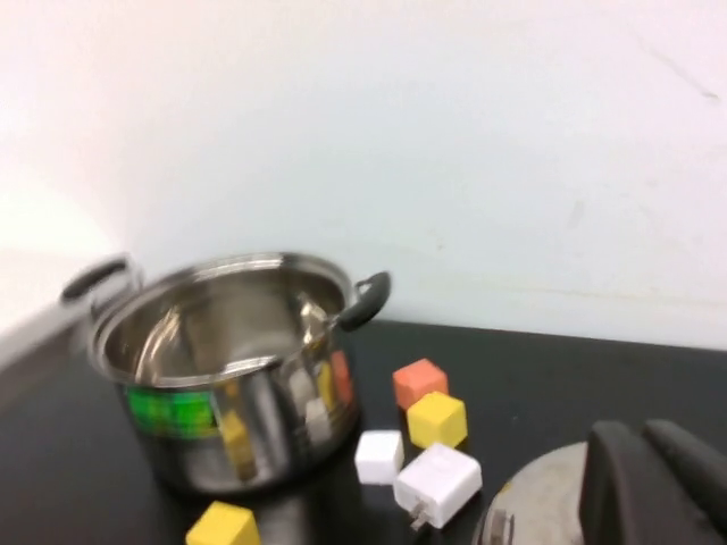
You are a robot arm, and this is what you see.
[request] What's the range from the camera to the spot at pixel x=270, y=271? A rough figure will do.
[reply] Estimated at 27 inches.
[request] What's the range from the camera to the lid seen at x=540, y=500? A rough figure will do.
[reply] Estimated at 19 inches.
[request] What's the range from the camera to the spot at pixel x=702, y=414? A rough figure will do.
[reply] Estimated at 22 inches.
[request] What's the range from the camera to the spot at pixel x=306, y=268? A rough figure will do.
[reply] Estimated at 27 inches.
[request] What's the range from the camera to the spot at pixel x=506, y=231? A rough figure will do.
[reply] Estimated at 28 inches.
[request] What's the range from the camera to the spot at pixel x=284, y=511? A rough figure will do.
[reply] Estimated at 21 inches.
